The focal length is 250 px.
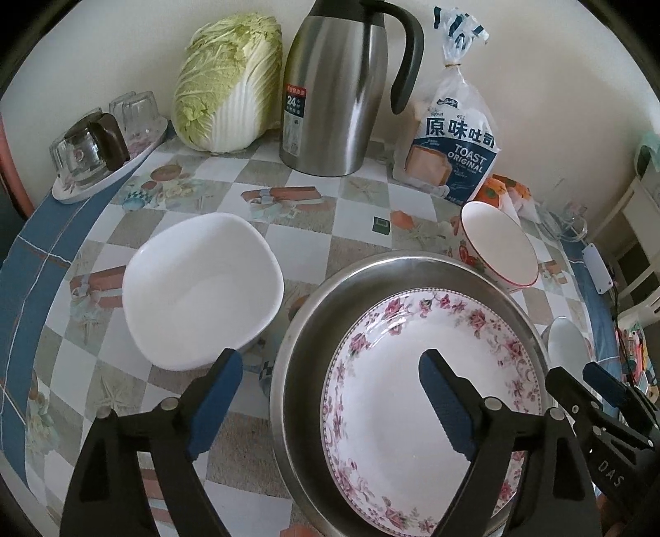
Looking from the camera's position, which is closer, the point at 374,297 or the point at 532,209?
the point at 374,297

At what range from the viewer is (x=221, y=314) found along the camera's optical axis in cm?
20.1

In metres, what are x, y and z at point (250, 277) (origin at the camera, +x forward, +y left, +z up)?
(0.184, 0.058, 0.005)

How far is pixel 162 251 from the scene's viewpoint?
0.163 m

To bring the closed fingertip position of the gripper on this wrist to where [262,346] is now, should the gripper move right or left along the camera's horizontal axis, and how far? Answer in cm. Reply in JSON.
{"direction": "left", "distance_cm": 5.3}

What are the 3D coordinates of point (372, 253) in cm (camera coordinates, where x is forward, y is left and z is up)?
(26.0, -4.6, 3.1)

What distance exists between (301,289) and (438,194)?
25.4 centimetres

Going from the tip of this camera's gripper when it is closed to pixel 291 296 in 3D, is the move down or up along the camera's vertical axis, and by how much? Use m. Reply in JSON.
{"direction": "up", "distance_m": 0.024}

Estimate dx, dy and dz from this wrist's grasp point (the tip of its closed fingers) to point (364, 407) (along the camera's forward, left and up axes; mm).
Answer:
(20, -23, -46)

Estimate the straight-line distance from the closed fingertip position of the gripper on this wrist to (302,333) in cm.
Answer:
2.3

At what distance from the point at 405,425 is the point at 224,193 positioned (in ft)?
0.995

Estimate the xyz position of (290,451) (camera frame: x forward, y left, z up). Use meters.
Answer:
(0.106, 0.019, -0.084)

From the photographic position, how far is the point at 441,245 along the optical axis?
0.285 metres

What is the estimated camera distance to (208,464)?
0.137 meters

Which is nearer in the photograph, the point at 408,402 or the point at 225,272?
the point at 408,402

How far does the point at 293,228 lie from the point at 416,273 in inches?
5.32

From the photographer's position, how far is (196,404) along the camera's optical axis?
68 mm

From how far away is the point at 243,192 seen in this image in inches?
11.06

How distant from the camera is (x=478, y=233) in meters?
0.261

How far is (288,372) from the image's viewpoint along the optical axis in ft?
0.429

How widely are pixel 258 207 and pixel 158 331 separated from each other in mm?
176

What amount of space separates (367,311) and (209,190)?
24.8cm

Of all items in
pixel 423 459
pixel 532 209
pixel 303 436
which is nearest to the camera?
pixel 303 436

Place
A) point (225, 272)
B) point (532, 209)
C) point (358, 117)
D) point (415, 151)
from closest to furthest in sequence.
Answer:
point (225, 272) < point (358, 117) < point (415, 151) < point (532, 209)

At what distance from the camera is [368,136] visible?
0.305 meters

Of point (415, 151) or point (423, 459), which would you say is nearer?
point (423, 459)

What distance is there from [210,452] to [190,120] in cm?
35.1
